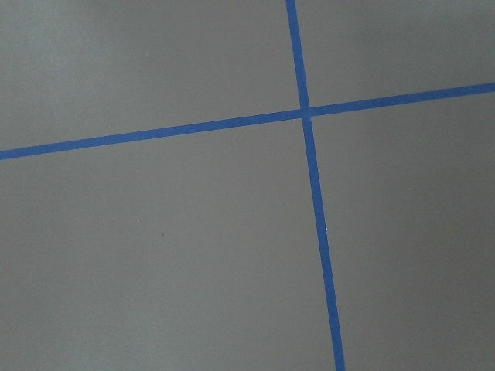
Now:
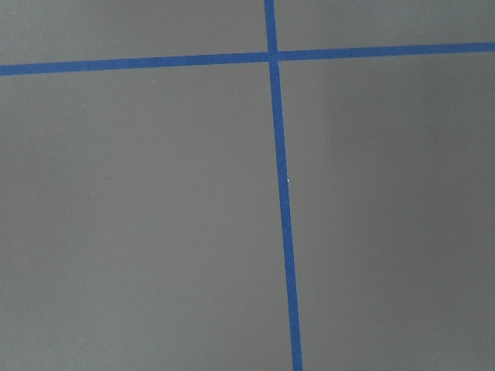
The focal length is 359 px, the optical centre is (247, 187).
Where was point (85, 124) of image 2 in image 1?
[140, 187]
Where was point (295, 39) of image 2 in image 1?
[326, 95]
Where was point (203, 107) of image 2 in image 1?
[242, 164]
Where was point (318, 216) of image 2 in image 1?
[358, 261]
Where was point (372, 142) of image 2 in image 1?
[408, 187]
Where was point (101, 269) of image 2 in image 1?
[159, 316]
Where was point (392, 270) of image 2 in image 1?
[437, 313]
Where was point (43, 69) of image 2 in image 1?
[103, 142]
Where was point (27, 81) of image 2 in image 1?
[90, 153]
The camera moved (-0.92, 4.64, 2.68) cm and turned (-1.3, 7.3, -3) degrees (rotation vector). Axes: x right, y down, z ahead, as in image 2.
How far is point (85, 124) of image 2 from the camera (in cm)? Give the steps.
Match in image 1: (140, 187)
Lens distortion: small
Corrected for the turn = (140, 187) rotated by (1.3, -7.3, 3) degrees = (88, 172)
Parallax in y = 172 − 124 = 48 px
Pixels from centre = 172 − 187 = -15 px
Depth = (focal length × move down − pixels from centre × move ahead) / parallax = (359 × 4.64 − (-15) × 2.68) / 48 = (1665.76 − (-40.2)) / 48 = 1705.96 / 48 = 35.5 cm
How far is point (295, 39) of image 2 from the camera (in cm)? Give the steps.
Match in image 1: (326, 95)
Lens distortion: small
Corrected for the turn = (326, 95) rotated by (1.3, -7.3, 3) degrees = (284, 91)
Parallax in y = 91 − 39 = 52 px
Pixels from centre = 91 − 187 = -96 px
Depth = (focal length × move down − pixels from centre × move ahead) / parallax = (359 × 4.64 − (-96) × 2.68) / 52 = (1665.76 − (-257.28)) / 52 = 1923.04 / 52 = 37.0 cm
